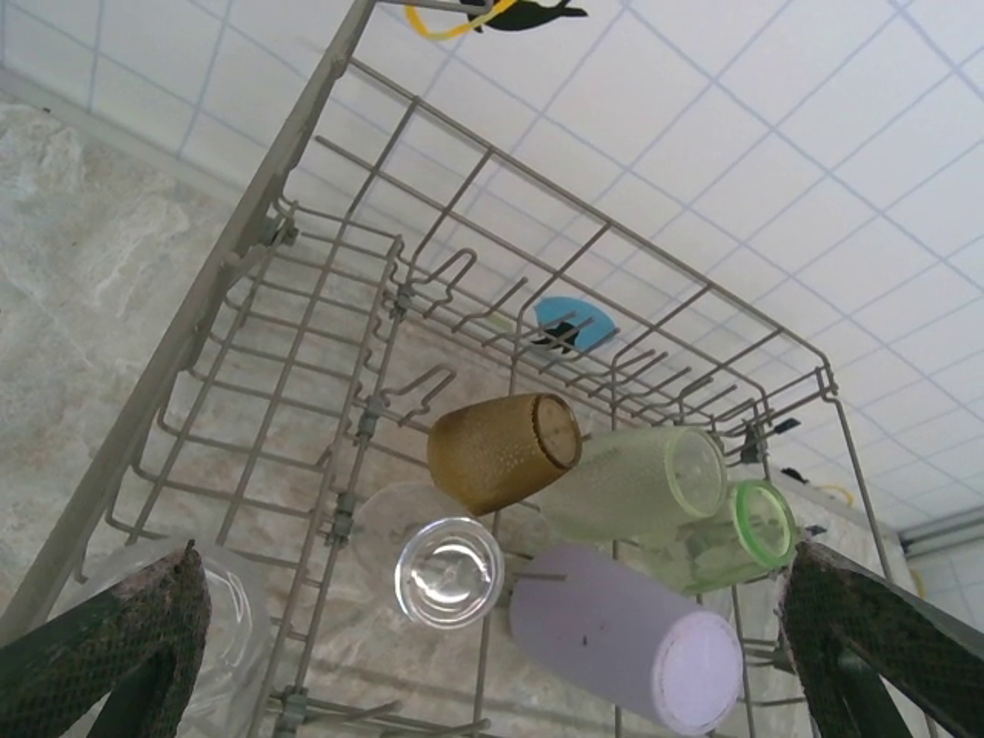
From the end effector fingertips to the rack at x=349, y=311 it is 42.0 cm.
Projected onto the approach axis, the distance from the fingertips to the amber cup at x=500, y=449 comes to 23.2 cm.
